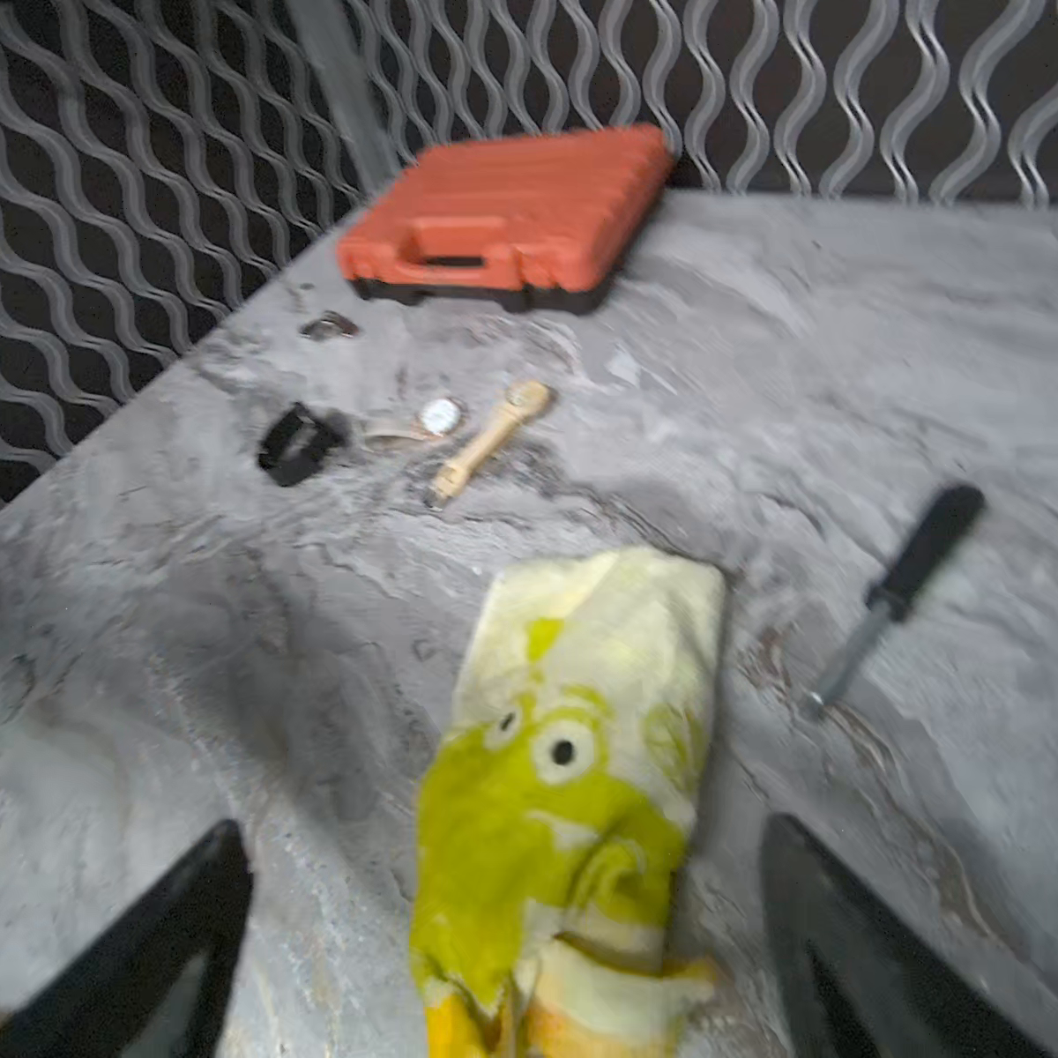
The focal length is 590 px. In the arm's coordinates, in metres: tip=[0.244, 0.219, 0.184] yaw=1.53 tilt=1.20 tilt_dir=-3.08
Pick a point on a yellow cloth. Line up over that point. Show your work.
Yellow cloth: at (556, 795)
Going straight down, the gripper lands at: (620, 973)
Gap right in the image: about -0.017 m
Gap up in the image: about 0.050 m
Image right, in the arm's axes = (cos(yaw), sin(yaw)) = (cos(1.53), sin(1.53)) = (0.041, 0.999)
Image up, in the arm's axes = (-sin(yaw), cos(yaw)) = (-0.999, 0.041)
Move = gap right * image right + gap up * image up = -0.017 * (0.041, 0.999) + 0.050 * (-0.999, 0.041) = (-0.051, -0.015) m
New position = tip + move = (0.244, 0.219) + (-0.051, -0.015) = (0.193, 0.204) m
Distance to move = sqrt((-0.051)^2 + (-0.015)^2) = 0.053 m
Lined up before moving (within 0.02 m)? 0.053 >= 0.02, so no
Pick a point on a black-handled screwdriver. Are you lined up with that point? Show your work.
Black-handled screwdriver: at (956, 504)
Going straight down, the gripper lands at: (620, 973)
Gap right in the image: about 0.179 m
Gap up in the image: about 0.171 m
Image right, in the arm's axes = (cos(yaw), sin(yaw)) = (cos(1.53), sin(1.53)) = (0.041, 0.999)
Image up, in the arm's axes = (-sin(yaw), cos(yaw)) = (-0.999, 0.041)
Move = gap right * image right + gap up * image up = 0.179 * (0.041, 0.999) + 0.171 * (-0.999, 0.041) = (-0.163, 0.186) m
New position = tip + move = (0.244, 0.219) + (-0.163, 0.186) = (0.081, 0.405) m
Distance to move = sqrt((-0.163)^2 + 0.186^2) = 0.247 m
Lined up (within 0.02 m)? 0.247 >= 0.02, so no
